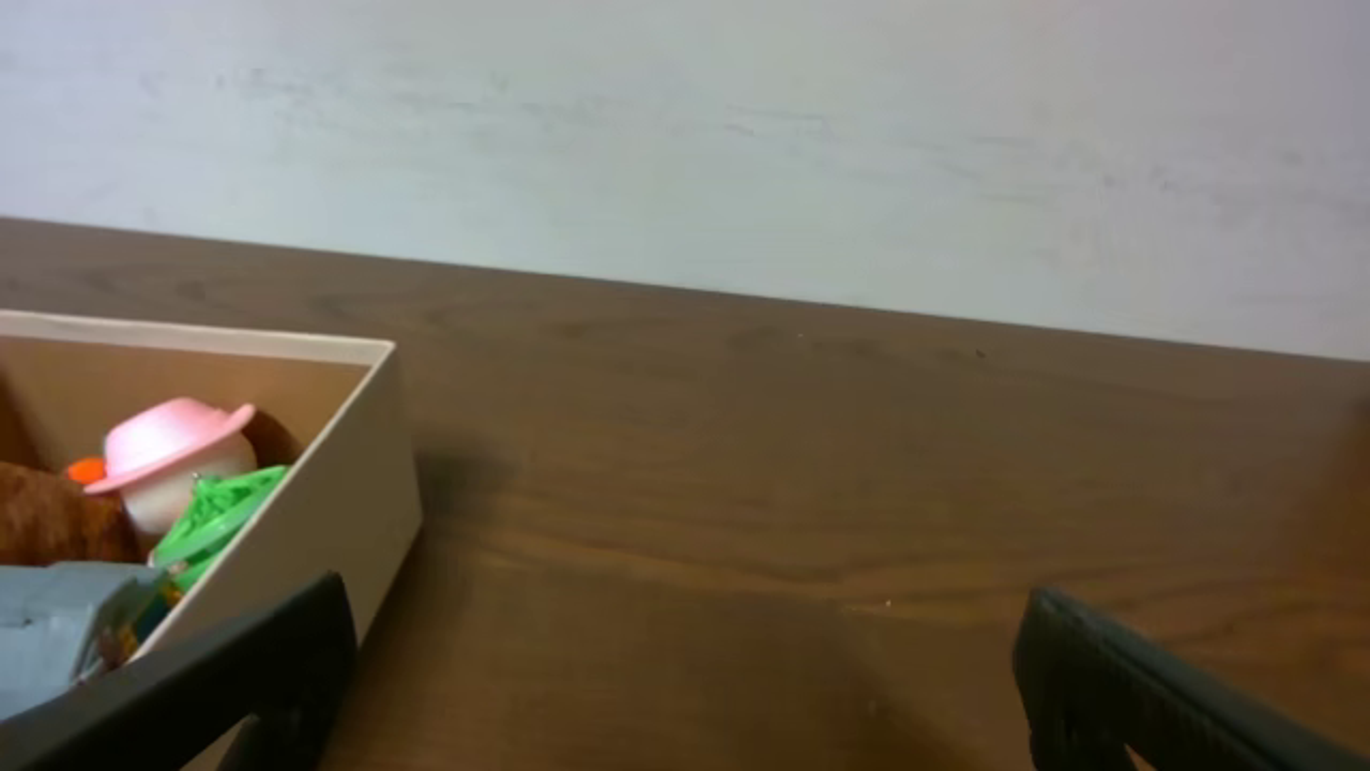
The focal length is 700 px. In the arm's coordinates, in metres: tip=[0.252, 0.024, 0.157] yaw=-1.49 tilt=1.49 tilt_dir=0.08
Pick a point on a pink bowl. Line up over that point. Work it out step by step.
Pink bowl: at (183, 427)
Where the gripper would land: below the picture
Offset right in the picture ≈ -0.197 m
Offset up in the picture ≈ 0.165 m
Picture right, in the arm's axes = (cos(yaw), sin(yaw)) = (cos(-1.49), sin(-1.49)) = (0.081, -0.997)
Picture up, in the arm's axes = (-sin(yaw), cos(yaw)) = (0.997, 0.081)
Move = offset right × picture right + offset up × picture up = -0.197 × (0.081, -0.997) + 0.165 × (0.997, 0.081) = (0.149, 0.210) m
Target = tip + move = (0.252, 0.024) + (0.149, 0.210) = (0.401, 0.234) m
Distance to move = √(0.149² + 0.210²) = 0.257 m
Lined up already (within 0.02 m)? 0.257 ≥ 0.02, so no
